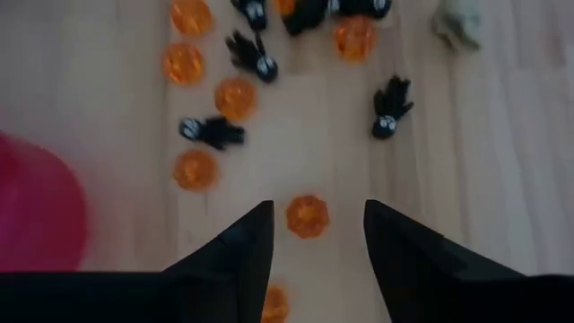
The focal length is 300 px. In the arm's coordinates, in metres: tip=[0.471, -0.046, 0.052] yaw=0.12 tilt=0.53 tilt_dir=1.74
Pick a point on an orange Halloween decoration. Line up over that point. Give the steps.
Orange Halloween decoration: pixel (308, 215)
Where the gripper would land: (311, 213)
Error right in the picture ≈ -0.001 m
Error up in the picture ≈ -0.002 m
Picture right, in the arm's axes = (cos(yaw), sin(yaw)) = (cos(0.12), sin(0.12)) = (0.993, 0.120)
Picture up, in the arm's axes = (-sin(yaw), cos(yaw)) = (-0.120, 0.993)
Move = error right * picture right + error up * picture up = -0.001 * (0.993, 0.120) + (-0.002) * (-0.120, 0.993) = (-0.001, -0.002) m
Target = tip + move = (0.471, -0.046) + (-0.001, -0.002) = (0.470, -0.048) m
Distance to move = sqrt((-0.001)^2 + (-0.002)^2) = 0.002 m
Already lined up (within 0.02 m)? 0.002 < 0.02, so yes
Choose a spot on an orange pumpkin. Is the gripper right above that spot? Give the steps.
Orange pumpkin: pixel (355, 36)
Where the gripper would land: (311, 213)
Error right in the picture ≈ 0.026 m
Error up in the picture ≈ 0.101 m
Picture right, in the arm's axes = (cos(yaw), sin(yaw)) = (cos(0.12), sin(0.12)) = (0.993, 0.120)
Picture up, in the arm's axes = (-sin(yaw), cos(yaw)) = (-0.120, 0.993)
Move = error right * picture right + error up * picture up = 0.026 * (0.993, 0.120) + 0.101 * (-0.120, 0.993) = (0.014, 0.103) m
Target = tip + move = (0.471, -0.046) + (0.014, 0.103) = (0.485, 0.057) m
Distance to move = sqrt(0.014^2 + 0.103^2) = 0.104 m
Lined up (within 0.02 m)? 0.104 >= 0.02, so no
